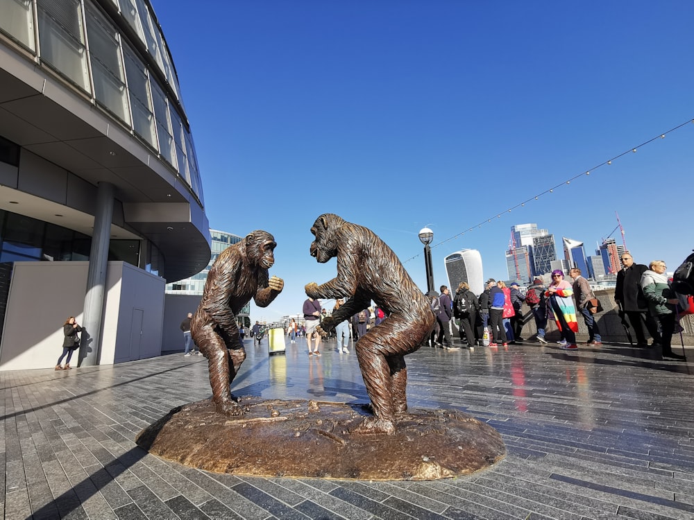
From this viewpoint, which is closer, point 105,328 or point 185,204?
point 105,328

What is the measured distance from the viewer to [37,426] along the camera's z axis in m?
3.64

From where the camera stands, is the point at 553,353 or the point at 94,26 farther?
the point at 94,26

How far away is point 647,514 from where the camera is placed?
1.51 m

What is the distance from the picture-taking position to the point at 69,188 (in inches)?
440

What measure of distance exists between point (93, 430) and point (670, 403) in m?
5.74

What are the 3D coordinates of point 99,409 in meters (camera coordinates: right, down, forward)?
(-3.24, 1.96, 4.36)

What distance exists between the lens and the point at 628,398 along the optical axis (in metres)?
3.56

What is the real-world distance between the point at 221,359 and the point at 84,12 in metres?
12.0

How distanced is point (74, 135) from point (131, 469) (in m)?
10.2

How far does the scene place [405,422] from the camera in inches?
102

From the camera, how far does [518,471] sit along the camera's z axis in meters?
2.02

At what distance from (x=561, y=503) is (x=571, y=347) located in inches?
322

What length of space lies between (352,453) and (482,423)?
3.79ft

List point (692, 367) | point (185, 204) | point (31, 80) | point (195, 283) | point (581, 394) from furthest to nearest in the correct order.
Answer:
point (195, 283) > point (185, 204) > point (31, 80) > point (692, 367) > point (581, 394)

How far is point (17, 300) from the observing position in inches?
440

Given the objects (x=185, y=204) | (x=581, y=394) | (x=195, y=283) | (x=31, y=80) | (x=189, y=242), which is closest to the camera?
(x=581, y=394)

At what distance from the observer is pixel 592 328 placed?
27.9ft

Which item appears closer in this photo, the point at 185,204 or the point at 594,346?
the point at 594,346

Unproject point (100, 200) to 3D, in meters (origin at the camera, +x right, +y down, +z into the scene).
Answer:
(-8.62, -2.10, 11.68)

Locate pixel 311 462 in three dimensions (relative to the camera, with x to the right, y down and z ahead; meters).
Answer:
(-0.22, 1.27, 2.10)

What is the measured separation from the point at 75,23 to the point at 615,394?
14.4 meters

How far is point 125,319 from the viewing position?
39.3ft
